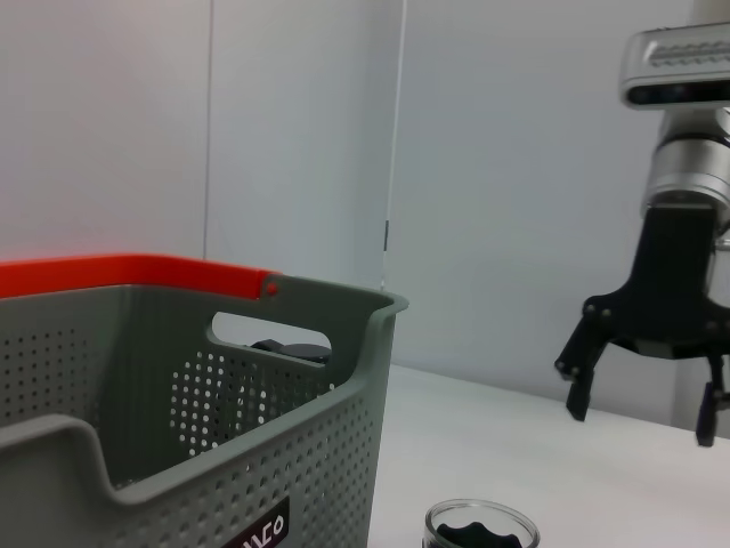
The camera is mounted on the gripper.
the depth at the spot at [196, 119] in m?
0.620 metres
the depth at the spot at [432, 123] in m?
0.949 metres
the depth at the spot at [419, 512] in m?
0.580 metres
